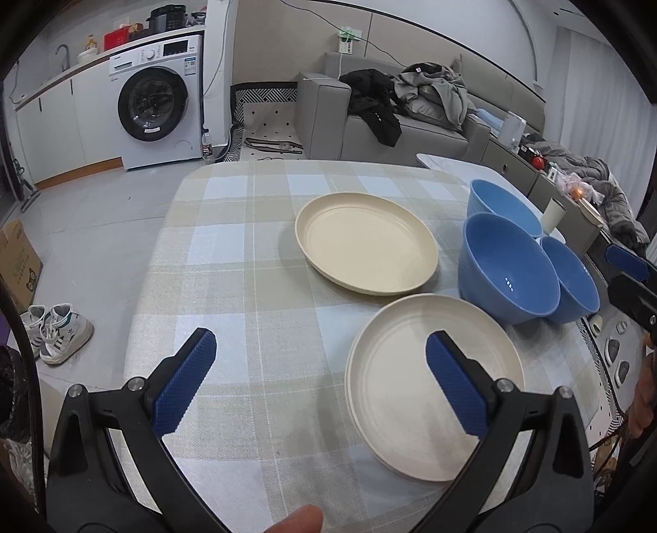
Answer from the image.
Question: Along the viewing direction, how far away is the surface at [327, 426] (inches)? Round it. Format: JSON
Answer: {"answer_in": 8}

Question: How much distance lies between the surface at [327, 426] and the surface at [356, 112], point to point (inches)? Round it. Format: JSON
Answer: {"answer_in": 70}

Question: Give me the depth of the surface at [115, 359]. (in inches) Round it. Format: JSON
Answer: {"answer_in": 26}

